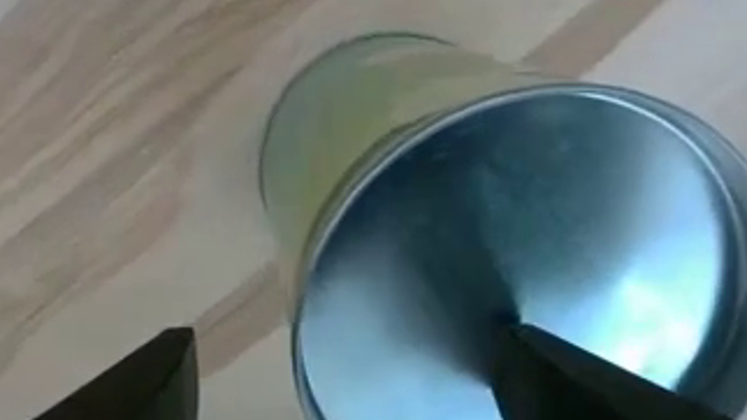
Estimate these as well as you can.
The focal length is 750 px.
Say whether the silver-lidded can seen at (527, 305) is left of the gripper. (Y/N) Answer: N
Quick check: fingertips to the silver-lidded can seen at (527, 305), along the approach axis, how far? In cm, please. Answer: 0.5 cm
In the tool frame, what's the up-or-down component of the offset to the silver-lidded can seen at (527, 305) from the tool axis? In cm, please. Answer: 0.6 cm up
